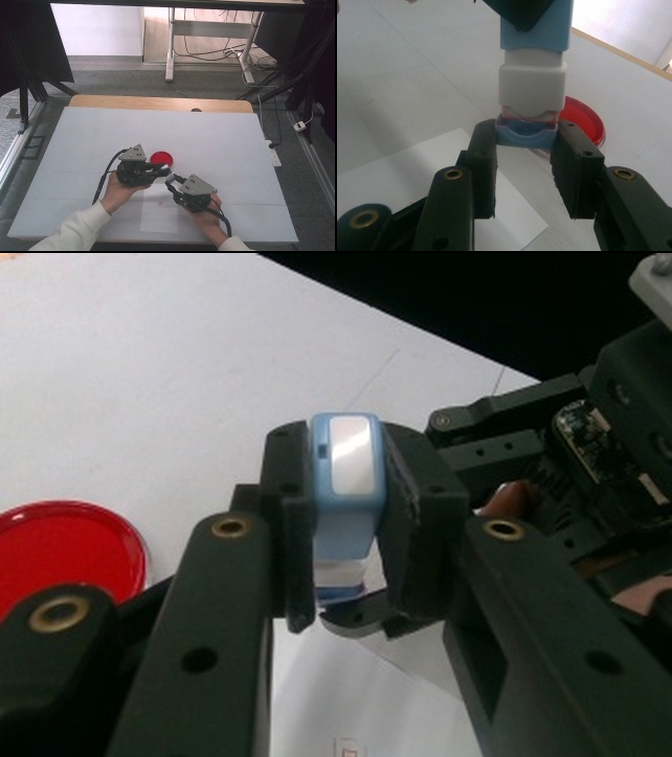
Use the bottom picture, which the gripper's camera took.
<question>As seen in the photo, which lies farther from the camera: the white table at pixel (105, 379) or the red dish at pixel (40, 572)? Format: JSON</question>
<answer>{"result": "white table"}</answer>
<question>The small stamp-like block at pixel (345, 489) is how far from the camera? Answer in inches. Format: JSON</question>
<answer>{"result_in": 4.0}</answer>
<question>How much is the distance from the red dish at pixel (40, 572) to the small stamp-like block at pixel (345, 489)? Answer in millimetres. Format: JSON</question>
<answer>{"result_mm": 150}</answer>
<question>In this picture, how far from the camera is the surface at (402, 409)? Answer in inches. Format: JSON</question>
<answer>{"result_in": 13.8}</answer>
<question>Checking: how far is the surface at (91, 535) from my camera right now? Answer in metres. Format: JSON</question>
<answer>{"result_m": 0.197}</answer>
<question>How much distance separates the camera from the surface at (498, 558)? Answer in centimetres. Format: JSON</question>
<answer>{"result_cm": 7.2}</answer>
